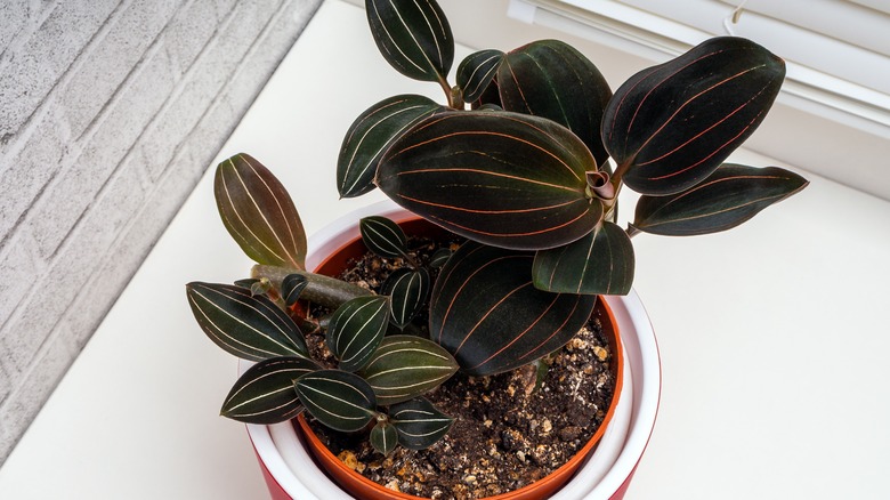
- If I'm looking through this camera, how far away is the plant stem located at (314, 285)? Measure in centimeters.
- Its depth is about 49.9 centimeters.
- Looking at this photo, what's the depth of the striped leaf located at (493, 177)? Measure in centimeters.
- Somewhere near 41.7 centimeters.
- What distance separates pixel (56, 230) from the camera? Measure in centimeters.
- Approximately 60.2 centimeters.
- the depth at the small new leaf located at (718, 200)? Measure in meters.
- About 0.451 meters from the camera.
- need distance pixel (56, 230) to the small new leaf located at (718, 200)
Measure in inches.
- Roughly 11.9 inches in a straight line.
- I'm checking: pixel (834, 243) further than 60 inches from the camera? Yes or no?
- No
